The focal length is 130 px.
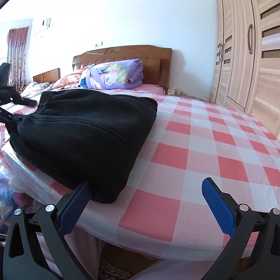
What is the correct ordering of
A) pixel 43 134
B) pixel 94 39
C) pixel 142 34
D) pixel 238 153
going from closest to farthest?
pixel 43 134 < pixel 238 153 < pixel 142 34 < pixel 94 39

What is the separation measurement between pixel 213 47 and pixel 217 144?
1786 mm

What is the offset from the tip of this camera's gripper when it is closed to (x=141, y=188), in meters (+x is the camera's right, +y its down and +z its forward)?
(-0.007, 0.021, 0.031)

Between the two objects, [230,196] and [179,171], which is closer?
[230,196]

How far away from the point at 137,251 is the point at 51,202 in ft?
0.447

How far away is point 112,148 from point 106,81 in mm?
1321

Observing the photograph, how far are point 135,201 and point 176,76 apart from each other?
1.856 meters

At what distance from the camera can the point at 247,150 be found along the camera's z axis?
225 millimetres

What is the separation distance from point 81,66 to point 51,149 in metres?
2.411

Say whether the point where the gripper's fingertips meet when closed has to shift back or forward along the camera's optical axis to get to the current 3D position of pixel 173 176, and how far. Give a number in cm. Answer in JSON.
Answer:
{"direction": "forward", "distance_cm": 4.9}

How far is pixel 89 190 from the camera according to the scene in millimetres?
113

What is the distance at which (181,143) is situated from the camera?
9.72 inches

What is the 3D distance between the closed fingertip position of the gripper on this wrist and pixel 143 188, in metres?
0.037

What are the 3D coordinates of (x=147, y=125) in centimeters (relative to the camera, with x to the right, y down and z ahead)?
(1.3, -2.4, 23.1)

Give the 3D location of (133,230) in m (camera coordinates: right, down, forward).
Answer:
(-0.008, 0.091, 0.112)

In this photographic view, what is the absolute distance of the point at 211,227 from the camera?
0.347ft

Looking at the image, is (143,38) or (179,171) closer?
(179,171)

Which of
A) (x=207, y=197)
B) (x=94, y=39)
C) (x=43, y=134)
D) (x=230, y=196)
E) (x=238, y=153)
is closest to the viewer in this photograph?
(x=230, y=196)

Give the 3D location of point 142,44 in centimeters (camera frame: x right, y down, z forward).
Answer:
(1.6, -137.8, 157.5)

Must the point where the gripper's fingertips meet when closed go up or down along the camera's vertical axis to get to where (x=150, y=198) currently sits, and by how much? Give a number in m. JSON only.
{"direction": "down", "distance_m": 0.028}

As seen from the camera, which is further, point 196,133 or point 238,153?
point 196,133

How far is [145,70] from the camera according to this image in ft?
5.248

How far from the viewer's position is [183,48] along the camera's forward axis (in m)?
1.423

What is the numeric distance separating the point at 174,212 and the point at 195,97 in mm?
1804

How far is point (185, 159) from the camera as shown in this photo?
0.683 ft

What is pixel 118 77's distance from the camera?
1.218 metres

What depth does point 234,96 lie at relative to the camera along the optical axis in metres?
0.717
